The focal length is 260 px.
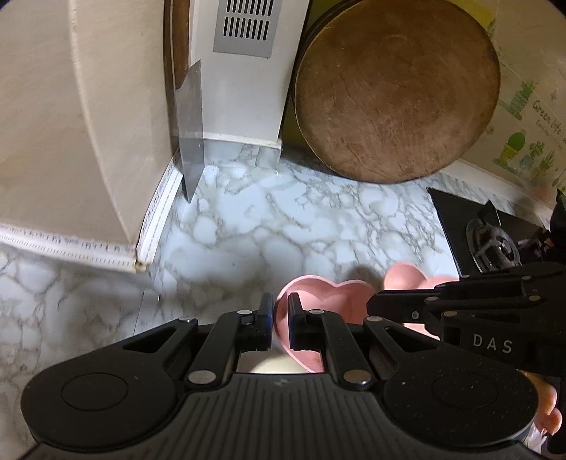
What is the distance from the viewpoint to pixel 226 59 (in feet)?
1.006

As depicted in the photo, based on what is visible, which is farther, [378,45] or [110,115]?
[378,45]

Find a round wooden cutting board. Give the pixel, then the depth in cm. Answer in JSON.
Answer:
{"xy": [396, 92], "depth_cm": 33.0}

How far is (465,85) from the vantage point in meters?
0.301

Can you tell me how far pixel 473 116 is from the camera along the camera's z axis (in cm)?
35.2

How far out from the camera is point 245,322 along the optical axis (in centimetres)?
10.6

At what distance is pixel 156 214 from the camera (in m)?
0.295

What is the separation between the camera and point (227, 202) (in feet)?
1.332

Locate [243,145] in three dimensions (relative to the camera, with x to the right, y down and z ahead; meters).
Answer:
(-0.061, -0.149, 0.420)

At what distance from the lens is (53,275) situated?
10.57 inches

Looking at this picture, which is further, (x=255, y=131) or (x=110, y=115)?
(x=255, y=131)

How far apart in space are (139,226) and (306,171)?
32.4cm

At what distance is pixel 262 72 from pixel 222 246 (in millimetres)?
255

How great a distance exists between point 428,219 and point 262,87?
403mm

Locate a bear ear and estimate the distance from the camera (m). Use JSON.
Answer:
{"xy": [400, 280], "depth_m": 0.318}

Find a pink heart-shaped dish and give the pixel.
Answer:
(329, 301)

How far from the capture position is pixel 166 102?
0.261m

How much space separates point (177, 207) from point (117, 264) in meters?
0.136

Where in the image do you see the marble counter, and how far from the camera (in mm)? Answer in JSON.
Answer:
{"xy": [283, 219], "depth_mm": 406}

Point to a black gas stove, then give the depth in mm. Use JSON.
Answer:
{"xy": [492, 237], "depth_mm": 428}

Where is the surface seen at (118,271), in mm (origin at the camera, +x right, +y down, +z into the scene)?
(-180, 39, 254)

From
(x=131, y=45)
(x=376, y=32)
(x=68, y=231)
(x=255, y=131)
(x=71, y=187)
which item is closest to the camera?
(x=131, y=45)
